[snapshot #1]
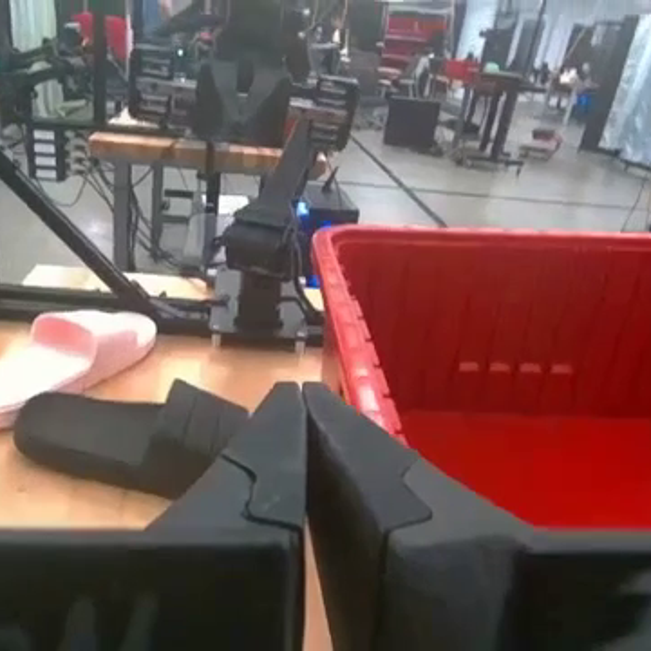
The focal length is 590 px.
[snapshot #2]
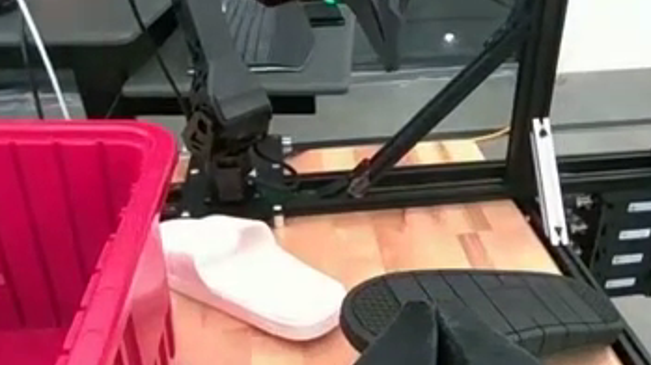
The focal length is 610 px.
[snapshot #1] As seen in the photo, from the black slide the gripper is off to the right.
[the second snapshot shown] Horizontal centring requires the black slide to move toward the left.
